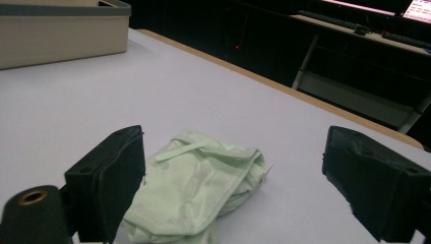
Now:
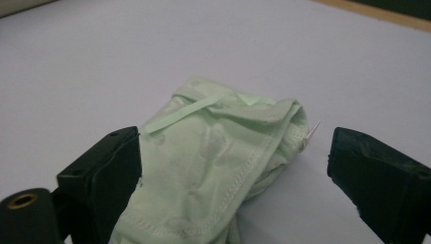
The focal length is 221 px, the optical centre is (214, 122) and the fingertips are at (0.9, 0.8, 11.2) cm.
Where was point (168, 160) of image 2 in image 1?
[170, 179]
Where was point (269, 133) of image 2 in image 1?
[240, 167]
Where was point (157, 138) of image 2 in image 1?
[162, 165]
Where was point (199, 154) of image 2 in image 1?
[194, 177]
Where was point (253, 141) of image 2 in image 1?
[230, 172]
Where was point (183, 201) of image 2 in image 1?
[181, 207]
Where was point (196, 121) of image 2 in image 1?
[191, 157]
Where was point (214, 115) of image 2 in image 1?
[203, 154]
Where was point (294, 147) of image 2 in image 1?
[256, 179]
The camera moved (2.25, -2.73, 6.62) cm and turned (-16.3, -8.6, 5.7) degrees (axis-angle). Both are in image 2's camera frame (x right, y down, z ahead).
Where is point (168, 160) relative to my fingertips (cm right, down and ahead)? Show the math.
Same point in image 1: (170, 179)
Lens distortion: small
With the camera's turn undone = (170, 179) rotated by (16.3, 8.6, -5.7) degrees = (207, 117)
Parallax in y = 117 − 160 = -43 px
Pixels from centre = 117 − 122 = -5 px
Depth = (focal length × move down − pixels from centre × move ahead) / parallax = (221 × (-2.73) − (-5) × 6.62) / (-43) = (-603.33 − (-33.1)) / (-43) = -570.23 / (-43) = 13.3 cm
Right of the camera = (x − centre x) × depth / focal length = (168 − 214) × 13.3 / 221 = -2.8 cm
Down from the camera = (y − centre y) × depth / focal length = (160 − 122) × 13.3 / 221 = 2.3 cm
Offset = (right, down, depth) − fingertips = (-2.8, 2.3, 13.3) − (0.9, 0.8, 11.2) = (-3.7, 1.5, 2.1) cm
Would the fingertips close on that exact spot? no
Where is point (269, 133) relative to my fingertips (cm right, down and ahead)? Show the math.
Same point in image 1: (240, 167)
Lens distortion: small
With the camera's turn undone = (240, 167) rotated by (16.3, 8.6, -5.7) degrees = (275, 99)
Parallax in y = 99 − 133 = -34 px
Pixels from centre = 99 − 122 = -23 px
Depth = (focal length × move down − pixels from centre × move ahead) / parallax = (221 × (-2.73) − (-23) × 6.62) / (-34) = (-603.33 − (-152.26)) / (-34) = -451.07 / (-34) = 13.3 cm
Right of the camera = (x − centre x) × depth / focal length = (269 − 214) × 13.3 / 221 = 3.3 cm
Down from the camera = (y − centre y) × depth / focal length = (133 − 122) × 13.3 / 221 = 0.7 cm
Offset = (right, down, depth) − fingertips = (3.3, 0.7, 13.3) − (0.9, 0.8, 11.2) = (2.4, -0.1, 2.1) cm
Would the fingertips close on that exact spot? no
